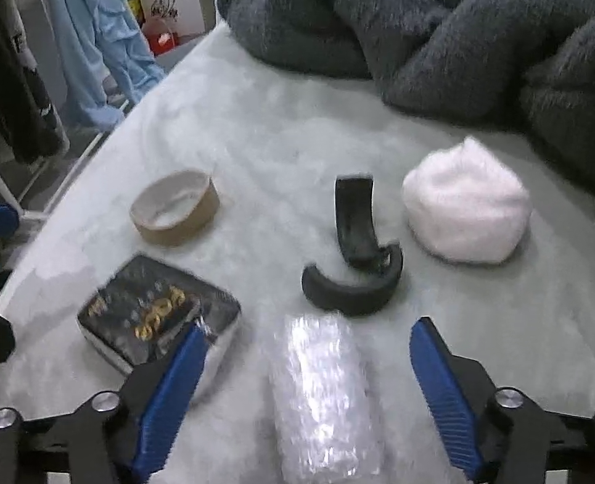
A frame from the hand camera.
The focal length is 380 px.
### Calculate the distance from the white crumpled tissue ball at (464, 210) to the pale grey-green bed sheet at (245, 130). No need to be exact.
My estimate is 18 centimetres.

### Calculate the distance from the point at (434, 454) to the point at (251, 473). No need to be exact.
My estimate is 7 centimetres.

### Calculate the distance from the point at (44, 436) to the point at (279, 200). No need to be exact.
My estimate is 19 centimetres.

